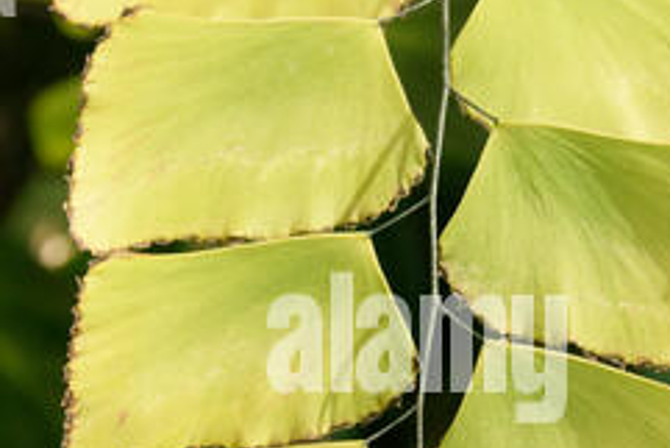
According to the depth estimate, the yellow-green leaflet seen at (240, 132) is 279 mm from the camera.
